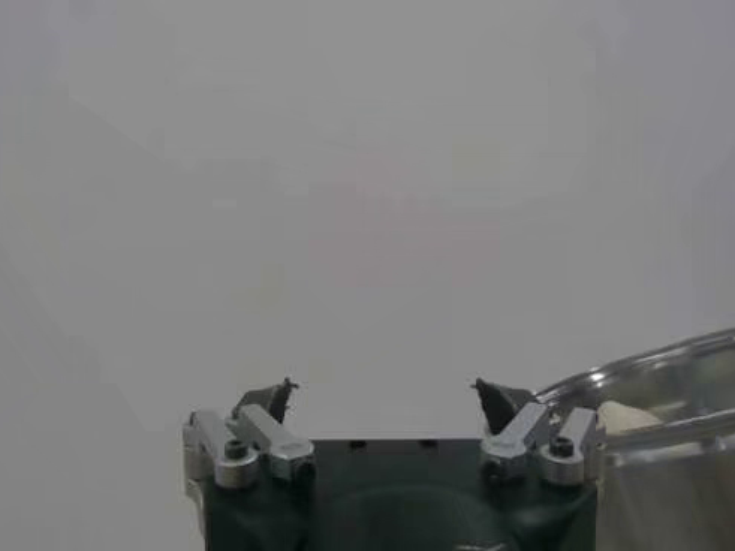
Measured from the camera, the point at 190,285 is 599 mm away.
From the camera's viewpoint, the farther of the point at 120,458 and the point at 401,189 is the point at 401,189.
The point at 108,345 appears at a camera distance of 566 mm.
